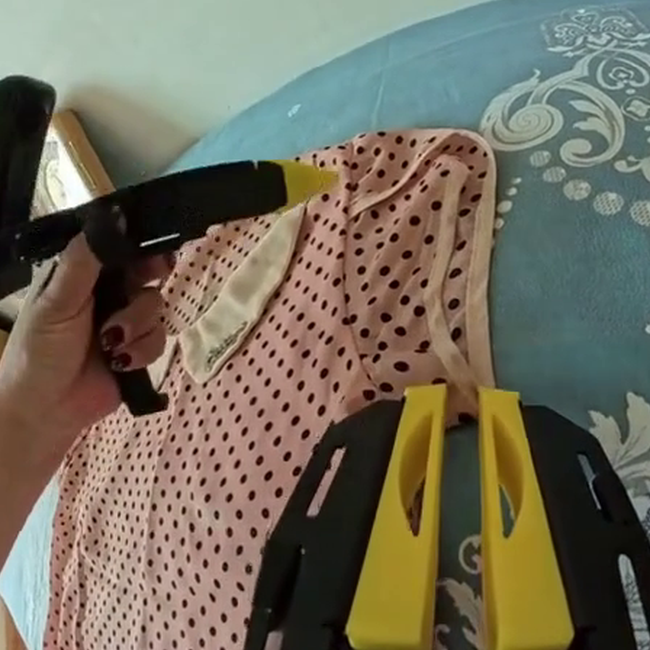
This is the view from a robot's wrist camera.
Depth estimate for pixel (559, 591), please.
5.0 cm
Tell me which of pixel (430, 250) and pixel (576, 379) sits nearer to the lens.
pixel (576, 379)
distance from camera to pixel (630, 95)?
20.5 cm
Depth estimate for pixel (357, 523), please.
7.3 cm
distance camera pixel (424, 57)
38.7 cm
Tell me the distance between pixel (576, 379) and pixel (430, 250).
11.9 cm
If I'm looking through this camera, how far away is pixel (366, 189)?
29.3 cm
